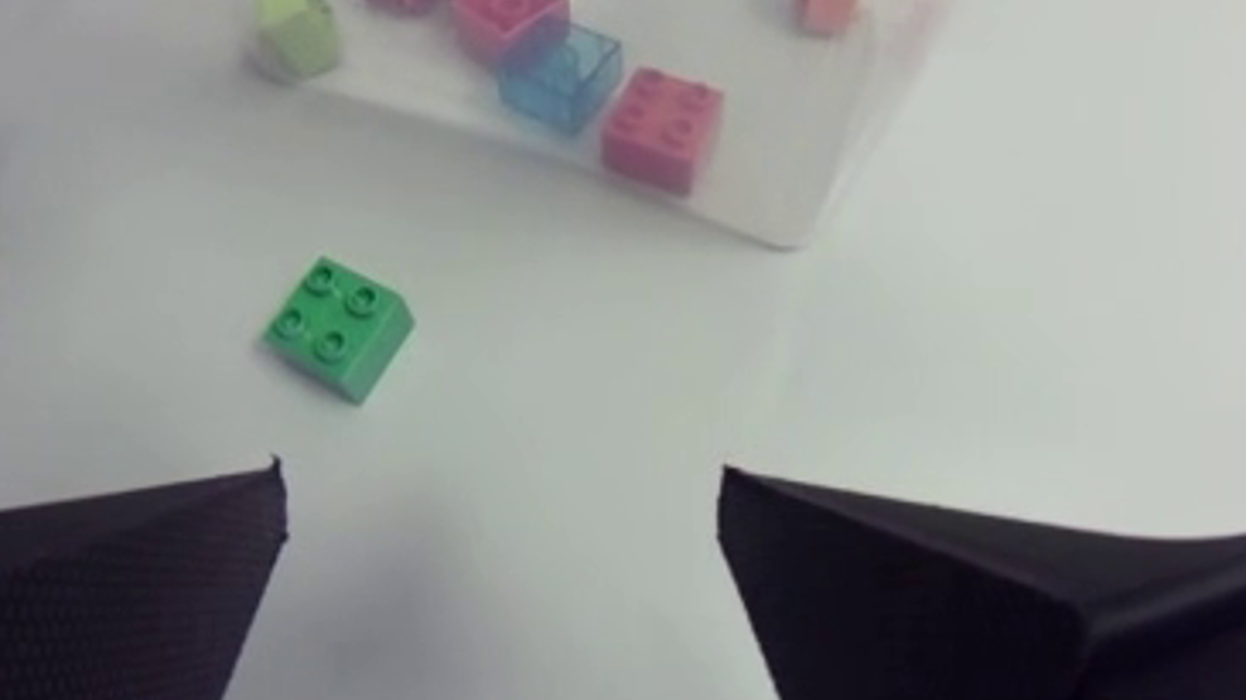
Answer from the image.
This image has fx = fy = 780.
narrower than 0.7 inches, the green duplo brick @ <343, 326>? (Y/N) N.
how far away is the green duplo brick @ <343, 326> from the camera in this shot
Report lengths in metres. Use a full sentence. The range from the camera to the green duplo brick @ <343, 326> is 0.220 metres.
